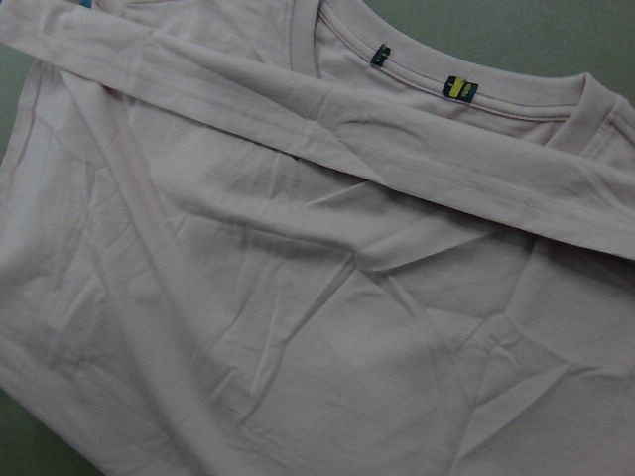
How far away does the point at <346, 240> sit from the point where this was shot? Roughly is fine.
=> Close to 28cm.
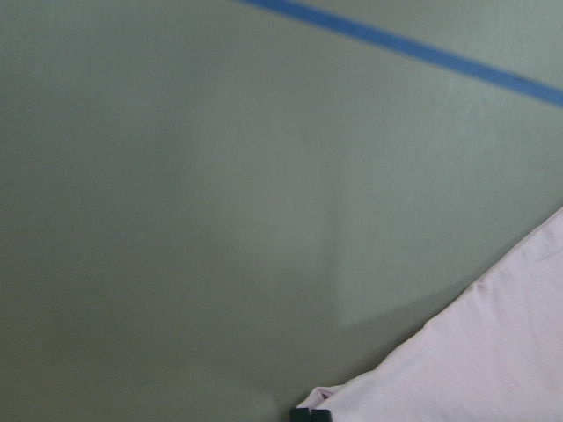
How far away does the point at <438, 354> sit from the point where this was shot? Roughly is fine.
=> Close to 19cm.
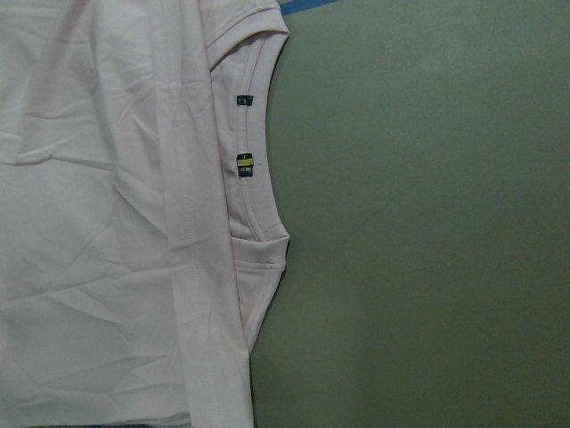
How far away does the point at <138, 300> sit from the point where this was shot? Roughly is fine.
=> Close to 33cm.
